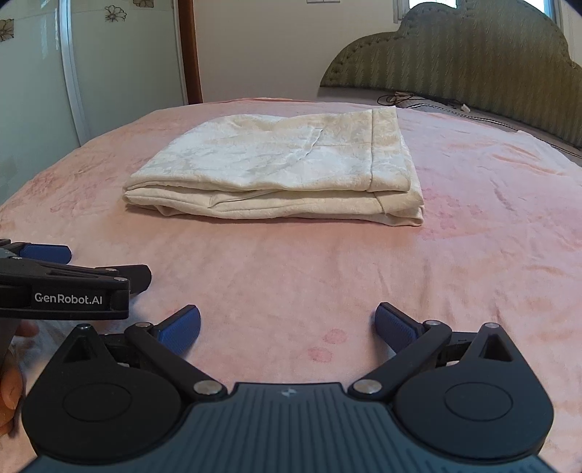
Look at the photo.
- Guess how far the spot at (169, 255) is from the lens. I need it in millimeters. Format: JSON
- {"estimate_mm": 201}
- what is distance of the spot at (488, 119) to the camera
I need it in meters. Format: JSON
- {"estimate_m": 1.030}
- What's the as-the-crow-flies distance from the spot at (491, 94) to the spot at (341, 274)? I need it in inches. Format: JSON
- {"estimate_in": 68.5}
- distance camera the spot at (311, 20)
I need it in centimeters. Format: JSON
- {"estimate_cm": 117.0}
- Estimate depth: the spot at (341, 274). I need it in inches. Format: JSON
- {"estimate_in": 7.0}
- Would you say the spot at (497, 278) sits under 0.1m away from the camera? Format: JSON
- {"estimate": false}
